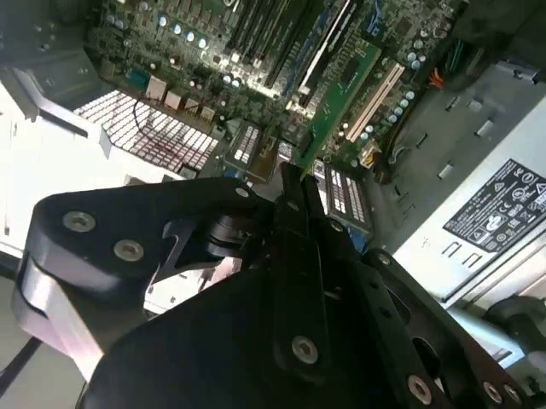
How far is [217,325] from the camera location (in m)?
0.070

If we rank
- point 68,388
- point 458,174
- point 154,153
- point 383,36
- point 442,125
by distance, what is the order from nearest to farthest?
1. point 458,174
2. point 154,153
3. point 442,125
4. point 383,36
5. point 68,388

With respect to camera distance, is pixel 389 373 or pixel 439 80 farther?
pixel 439 80

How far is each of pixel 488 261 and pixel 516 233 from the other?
2.9 centimetres

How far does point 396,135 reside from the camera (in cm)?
35.5

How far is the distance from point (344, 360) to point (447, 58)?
309mm

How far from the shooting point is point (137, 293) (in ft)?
0.238

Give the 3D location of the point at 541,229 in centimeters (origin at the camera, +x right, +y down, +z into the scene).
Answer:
(19.1, 2.0, 23.7)

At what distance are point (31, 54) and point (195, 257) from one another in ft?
0.808

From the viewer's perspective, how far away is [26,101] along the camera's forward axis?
235 mm

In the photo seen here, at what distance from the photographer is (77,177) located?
454mm

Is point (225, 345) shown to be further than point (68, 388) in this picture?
No

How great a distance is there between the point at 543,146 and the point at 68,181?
514mm

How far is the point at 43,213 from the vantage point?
0.071 metres

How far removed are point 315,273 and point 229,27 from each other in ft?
0.998

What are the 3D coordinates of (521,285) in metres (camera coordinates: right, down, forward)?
(0.356, 0.120, 0.476)

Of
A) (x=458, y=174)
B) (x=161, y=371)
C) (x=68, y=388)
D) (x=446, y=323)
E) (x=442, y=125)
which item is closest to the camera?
(x=161, y=371)

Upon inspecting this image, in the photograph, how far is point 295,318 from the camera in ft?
0.235

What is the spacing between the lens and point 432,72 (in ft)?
0.998

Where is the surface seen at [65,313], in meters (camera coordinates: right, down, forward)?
(-0.043, 0.023, 0.069)

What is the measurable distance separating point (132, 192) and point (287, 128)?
296 mm

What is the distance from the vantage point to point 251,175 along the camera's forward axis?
28.3cm

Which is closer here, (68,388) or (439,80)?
(439,80)
